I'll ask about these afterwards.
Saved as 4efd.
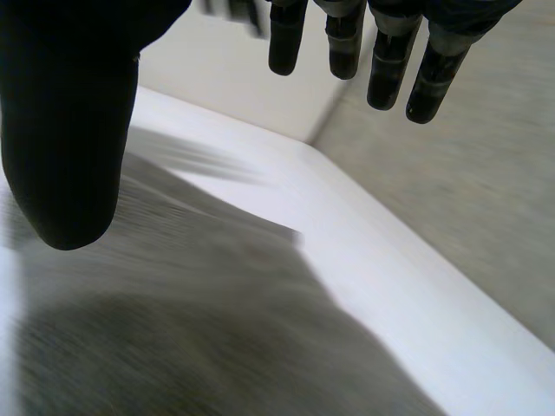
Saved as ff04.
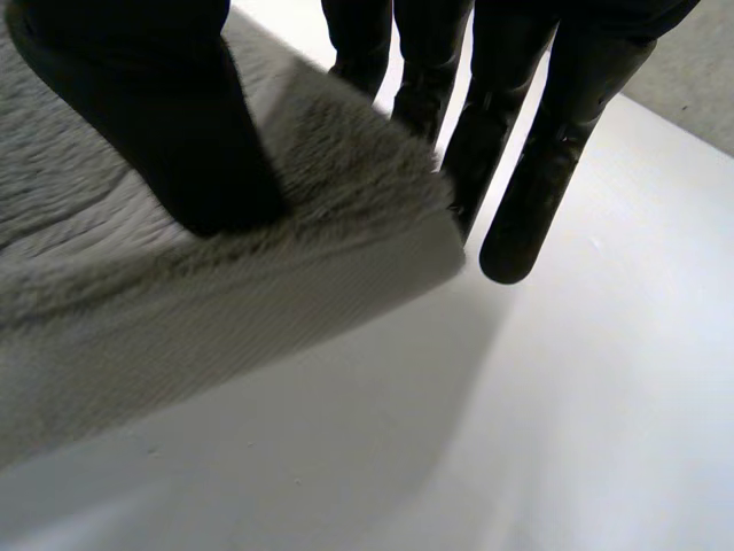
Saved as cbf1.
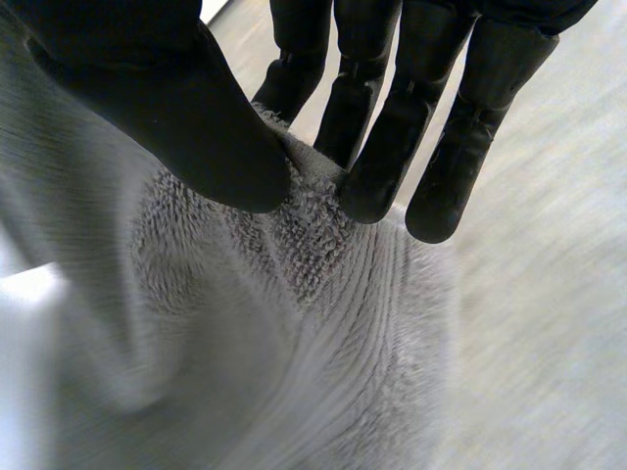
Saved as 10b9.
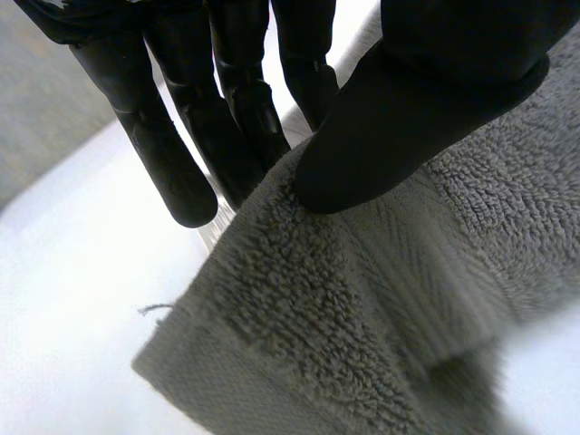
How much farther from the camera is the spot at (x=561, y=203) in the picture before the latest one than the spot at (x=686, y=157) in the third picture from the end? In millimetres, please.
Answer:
102 millimetres
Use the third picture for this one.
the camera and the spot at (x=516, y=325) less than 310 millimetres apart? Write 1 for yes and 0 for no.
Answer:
0
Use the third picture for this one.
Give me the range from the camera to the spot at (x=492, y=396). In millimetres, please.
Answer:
491 millimetres
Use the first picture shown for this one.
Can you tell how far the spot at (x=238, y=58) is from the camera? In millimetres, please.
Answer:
657 millimetres
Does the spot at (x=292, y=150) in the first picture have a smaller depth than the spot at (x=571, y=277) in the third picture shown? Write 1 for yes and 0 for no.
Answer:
0
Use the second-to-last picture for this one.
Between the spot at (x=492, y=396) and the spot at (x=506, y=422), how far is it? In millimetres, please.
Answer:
33 millimetres
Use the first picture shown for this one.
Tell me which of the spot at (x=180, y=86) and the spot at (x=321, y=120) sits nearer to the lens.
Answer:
the spot at (x=180, y=86)
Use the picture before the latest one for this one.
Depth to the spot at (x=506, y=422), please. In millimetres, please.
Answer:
478 millimetres
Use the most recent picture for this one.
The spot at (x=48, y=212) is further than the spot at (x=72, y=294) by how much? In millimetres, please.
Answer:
152 millimetres
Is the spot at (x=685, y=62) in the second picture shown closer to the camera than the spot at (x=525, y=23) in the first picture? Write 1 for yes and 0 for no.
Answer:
1
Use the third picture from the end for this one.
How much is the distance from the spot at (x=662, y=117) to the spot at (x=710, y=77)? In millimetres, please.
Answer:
55 millimetres
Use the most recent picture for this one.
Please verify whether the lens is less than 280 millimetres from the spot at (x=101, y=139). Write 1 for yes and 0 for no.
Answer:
0
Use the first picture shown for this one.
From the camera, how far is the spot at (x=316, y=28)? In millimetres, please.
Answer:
697 millimetres
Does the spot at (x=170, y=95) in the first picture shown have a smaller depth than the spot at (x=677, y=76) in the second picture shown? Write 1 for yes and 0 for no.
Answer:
0
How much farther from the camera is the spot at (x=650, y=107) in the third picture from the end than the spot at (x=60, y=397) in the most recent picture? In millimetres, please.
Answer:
246 millimetres
